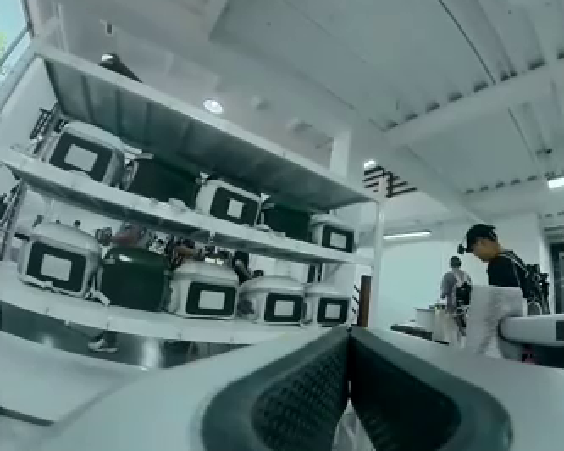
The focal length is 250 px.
Query: Looking at this photo, what's the depth of the spot at pixel (492, 151)? [meters] A rough figure will do. Reply in plain English.
Result: The spot at pixel (492, 151) sits 2.2m from the camera.
Query: Depth to the spot at pixel (139, 126), please. [meters] A rough figure will do. Reply in plain English.
Result: The camera depth at the spot at pixel (139, 126) is 1.3m.
Query: Am I right that the spot at pixel (236, 158) is closer to the camera than the spot at pixel (248, 326), or not?
Result: no
Query: Tell me if the spot at pixel (485, 43) is nearer to the camera than 0.56m.
Result: no
Query: camera to the spot at pixel (134, 219) distance pls
[meters] A rough figure will do. Reply in plain English.
Result: The spot at pixel (134, 219) lies at roughly 1.4m from the camera.
Query: How far into the scene is the spot at pixel (453, 63), counting from the camera? [meters] A rough figure will do. Reply in plain English.
Result: Relative to the camera, the spot at pixel (453, 63) sits at a depth of 1.4m.
